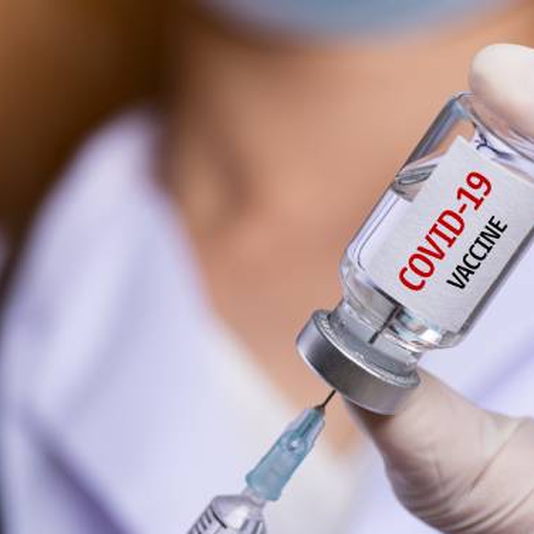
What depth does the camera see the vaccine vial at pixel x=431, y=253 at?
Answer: 28.8 cm
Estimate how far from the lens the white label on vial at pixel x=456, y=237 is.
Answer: 28.7 cm
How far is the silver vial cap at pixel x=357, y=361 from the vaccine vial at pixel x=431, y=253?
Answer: 2.1 cm
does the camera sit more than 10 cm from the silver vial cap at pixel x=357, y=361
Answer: yes
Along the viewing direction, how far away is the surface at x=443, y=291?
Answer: 29.0 cm
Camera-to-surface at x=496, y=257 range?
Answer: 28.9 cm
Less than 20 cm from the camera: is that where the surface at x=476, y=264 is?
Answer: no
